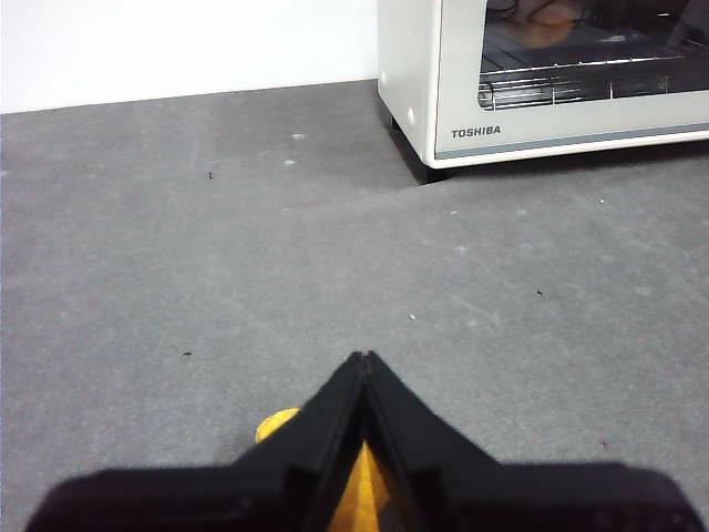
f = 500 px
i need the depth for the surface at [542, 331]
(A) 0.44 metres
(B) 0.20 metres
(C) 0.13 metres
(D) 0.29 metres
Answer: D
Camera distance of the surface at [632, 53]?
(A) 0.83 metres
(B) 0.40 metres
Answer: B
Compare the depth of the surface at [99, 444] and the surface at [388, 262]. Which is farther?
(A) the surface at [99, 444]
(B) the surface at [388, 262]
Answer: B
Depth estimate for the surface at [302, 102], please.
(A) 1.25 metres
(B) 0.65 metres
(C) 0.34 metres
Answer: B
Say the depth of the surface at [320, 69].
(A) 1.15 metres
(B) 0.71 metres
(C) 0.44 metres
(D) 0.27 metres
Answer: B
How far into the scene is the surface at [655, 60], counting from the camera?
(A) 0.40 metres
(B) 0.78 metres
Answer: A
